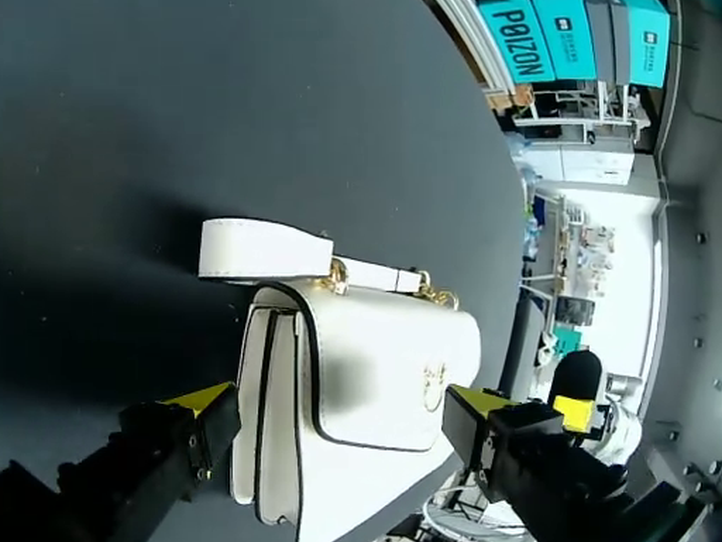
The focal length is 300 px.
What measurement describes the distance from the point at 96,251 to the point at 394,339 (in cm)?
14.5

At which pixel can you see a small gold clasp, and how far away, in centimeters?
(433, 381), 18.1 centimeters

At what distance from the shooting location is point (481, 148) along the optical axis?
1.323ft

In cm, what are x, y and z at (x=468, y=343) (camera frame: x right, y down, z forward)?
(9.2, 6.0, 23.5)

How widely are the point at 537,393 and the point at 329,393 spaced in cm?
475.1

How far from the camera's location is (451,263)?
327 mm

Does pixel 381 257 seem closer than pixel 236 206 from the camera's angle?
No

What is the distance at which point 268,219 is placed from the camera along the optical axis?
0.146 meters

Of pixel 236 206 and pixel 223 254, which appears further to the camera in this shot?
pixel 236 206

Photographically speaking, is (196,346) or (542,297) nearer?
(196,346)

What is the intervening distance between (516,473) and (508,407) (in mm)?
28

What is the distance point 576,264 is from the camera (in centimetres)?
398.7

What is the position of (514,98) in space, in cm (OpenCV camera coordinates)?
(55.4, -62.0, 83.4)

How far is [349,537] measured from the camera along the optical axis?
235mm

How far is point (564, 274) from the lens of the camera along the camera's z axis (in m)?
3.970

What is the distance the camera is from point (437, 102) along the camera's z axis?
11.27 inches

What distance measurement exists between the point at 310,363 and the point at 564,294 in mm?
5018

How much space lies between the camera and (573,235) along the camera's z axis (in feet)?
13.401
